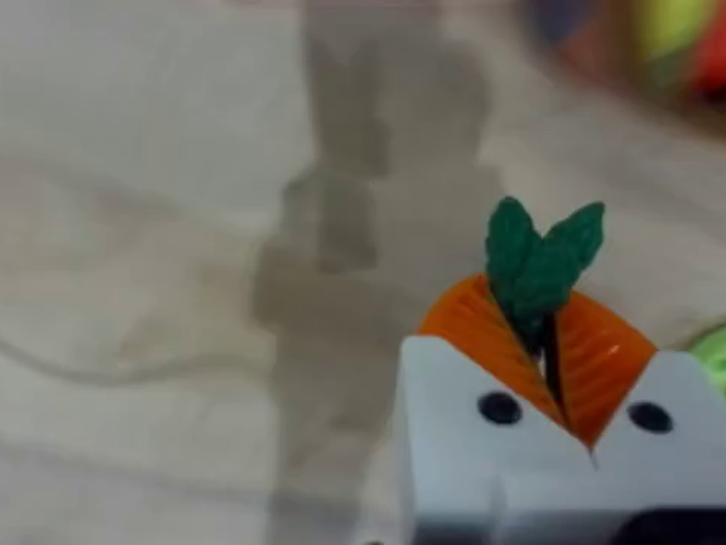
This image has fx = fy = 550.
1. need distance the bucket at [719, 61] to the point at [318, 265]
7.5 inches.
2. Estimate depth: the bucket at [719, 61].
7.9 inches.
3. Tell me the distance between the camera and the point at [318, 265].
11.1 inches.
4. Any idea how far the point at [85, 327] is from the point at [669, 217]?
12.6 inches.
5. Report the depth value at the point at [85, 327].
10.7 inches.
